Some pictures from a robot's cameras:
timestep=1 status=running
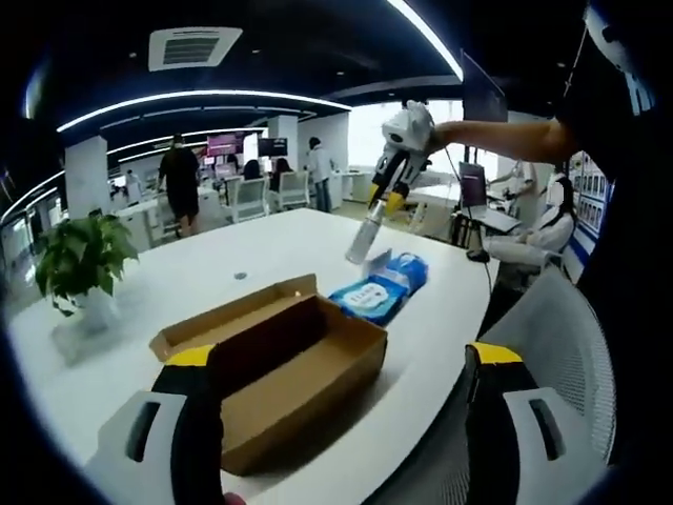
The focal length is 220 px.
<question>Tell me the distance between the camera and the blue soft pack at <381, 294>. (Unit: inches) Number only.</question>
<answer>19</answer>
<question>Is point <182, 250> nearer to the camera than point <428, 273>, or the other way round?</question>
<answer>point <428, 273></answer>
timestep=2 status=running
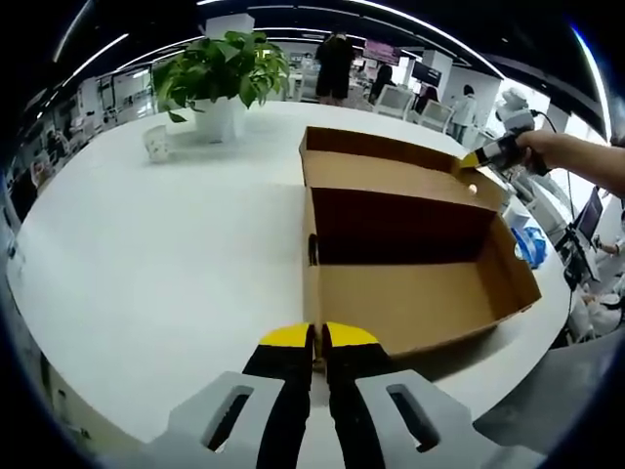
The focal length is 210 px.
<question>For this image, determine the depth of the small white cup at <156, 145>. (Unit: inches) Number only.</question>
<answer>14</answer>
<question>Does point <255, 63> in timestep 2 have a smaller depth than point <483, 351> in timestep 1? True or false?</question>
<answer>False.</answer>
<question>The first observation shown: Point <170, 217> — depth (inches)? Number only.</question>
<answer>91</answer>
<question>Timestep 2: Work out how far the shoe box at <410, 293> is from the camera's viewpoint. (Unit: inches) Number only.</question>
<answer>8</answer>
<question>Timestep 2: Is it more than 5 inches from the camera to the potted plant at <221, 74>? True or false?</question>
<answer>True.</answer>
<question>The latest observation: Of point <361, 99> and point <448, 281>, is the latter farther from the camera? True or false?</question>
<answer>False.</answer>
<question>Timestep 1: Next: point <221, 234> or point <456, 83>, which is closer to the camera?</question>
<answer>point <221, 234></answer>
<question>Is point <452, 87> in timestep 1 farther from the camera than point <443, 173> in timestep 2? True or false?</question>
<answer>True.</answer>
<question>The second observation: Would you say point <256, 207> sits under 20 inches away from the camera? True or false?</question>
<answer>True.</answer>
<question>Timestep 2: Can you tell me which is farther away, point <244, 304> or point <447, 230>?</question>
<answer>point <447, 230></answer>
